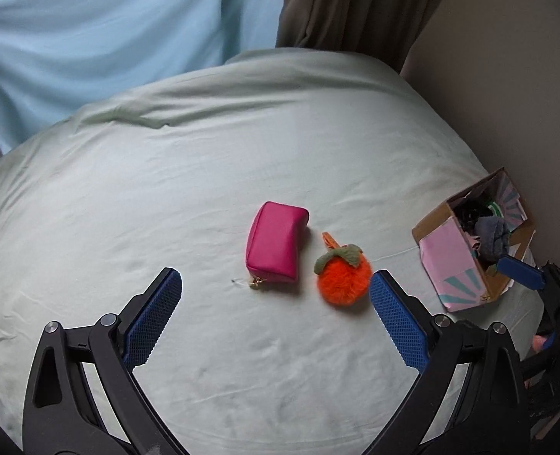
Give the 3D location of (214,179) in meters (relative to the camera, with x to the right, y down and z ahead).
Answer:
(-0.104, -0.075, 0.360)

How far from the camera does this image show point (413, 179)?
0.42 m

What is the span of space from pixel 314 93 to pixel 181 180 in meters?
0.37

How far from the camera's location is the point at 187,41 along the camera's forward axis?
0.56 m

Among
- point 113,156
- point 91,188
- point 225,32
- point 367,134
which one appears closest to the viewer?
point 91,188

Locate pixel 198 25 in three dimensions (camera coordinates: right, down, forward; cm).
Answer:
(-27.0, -65.4, 52.5)

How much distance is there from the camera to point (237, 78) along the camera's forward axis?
43.4cm

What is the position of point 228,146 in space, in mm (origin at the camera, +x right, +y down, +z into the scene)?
(-92, -141, 392)

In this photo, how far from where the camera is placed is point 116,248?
28.9cm

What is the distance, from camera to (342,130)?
44.8 cm

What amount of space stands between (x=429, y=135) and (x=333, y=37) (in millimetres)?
433

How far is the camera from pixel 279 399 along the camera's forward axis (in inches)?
9.43

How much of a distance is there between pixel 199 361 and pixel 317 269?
19.1 centimetres

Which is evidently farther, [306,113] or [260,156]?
[306,113]

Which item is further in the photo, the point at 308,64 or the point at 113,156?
the point at 308,64

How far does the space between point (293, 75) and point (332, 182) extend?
298 millimetres

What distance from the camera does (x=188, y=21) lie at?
49.4 cm

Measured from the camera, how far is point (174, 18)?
18.18 inches

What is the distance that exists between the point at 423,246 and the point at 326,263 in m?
0.19

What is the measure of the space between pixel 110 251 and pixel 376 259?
402 mm

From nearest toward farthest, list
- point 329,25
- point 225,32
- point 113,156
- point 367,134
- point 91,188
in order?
point 91,188 < point 113,156 < point 367,134 < point 329,25 < point 225,32

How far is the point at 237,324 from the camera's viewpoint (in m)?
0.28

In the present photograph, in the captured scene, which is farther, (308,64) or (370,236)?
(308,64)
